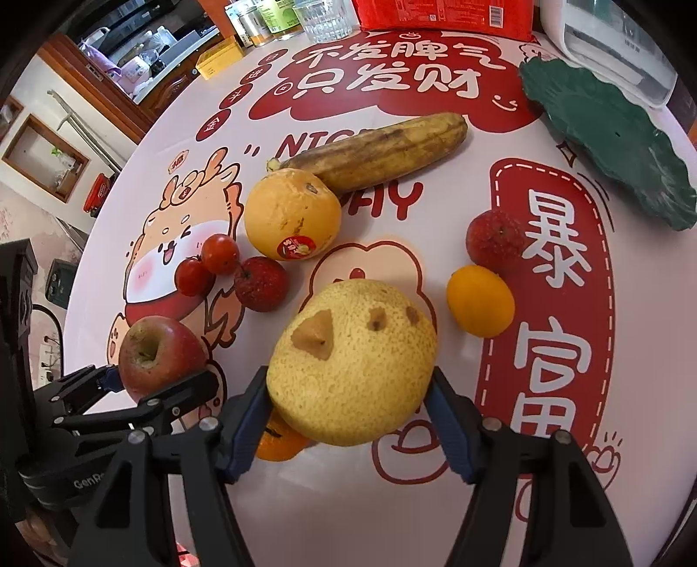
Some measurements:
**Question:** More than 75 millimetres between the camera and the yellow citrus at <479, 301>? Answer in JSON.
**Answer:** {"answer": true}

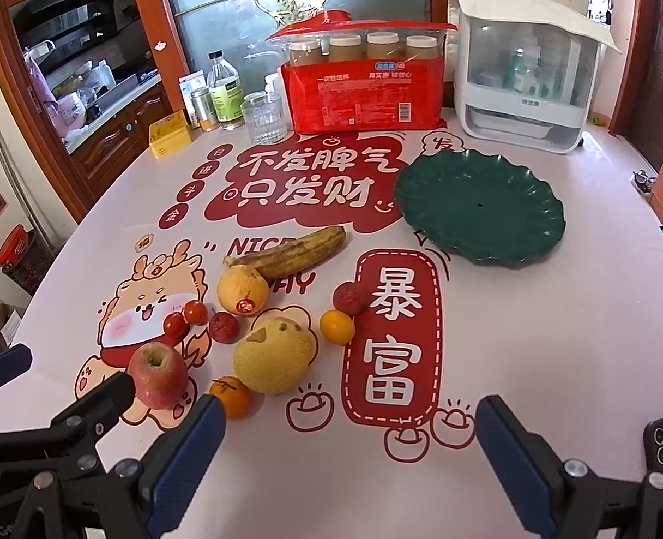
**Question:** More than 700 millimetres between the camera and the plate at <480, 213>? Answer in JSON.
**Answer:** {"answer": false}

